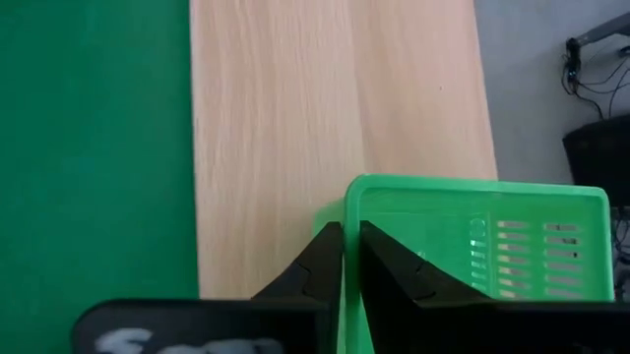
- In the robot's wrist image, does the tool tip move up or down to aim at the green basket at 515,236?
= down
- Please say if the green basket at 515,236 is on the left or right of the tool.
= right
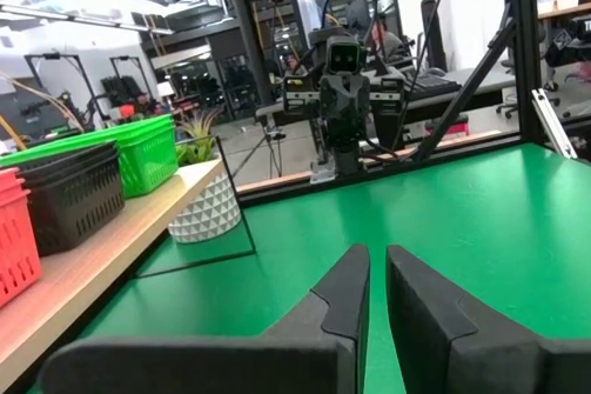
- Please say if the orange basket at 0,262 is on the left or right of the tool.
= left
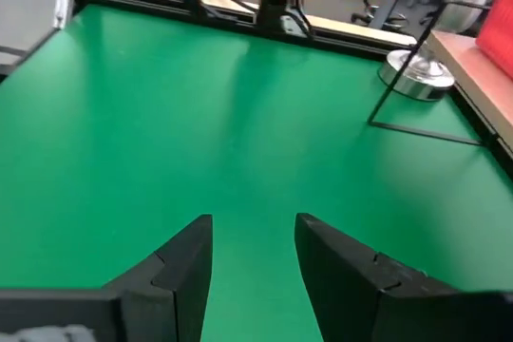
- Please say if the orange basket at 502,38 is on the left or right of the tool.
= right
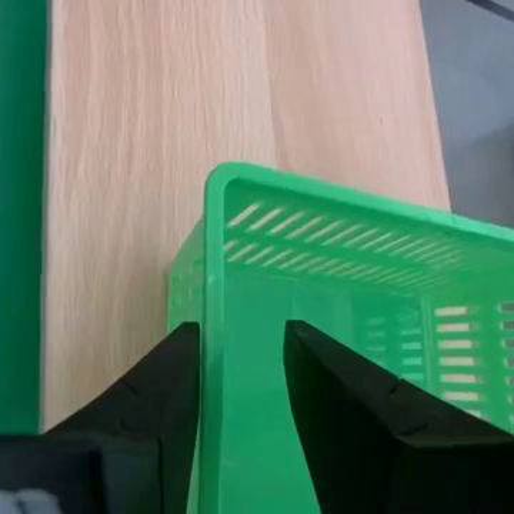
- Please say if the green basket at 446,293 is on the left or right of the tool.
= right
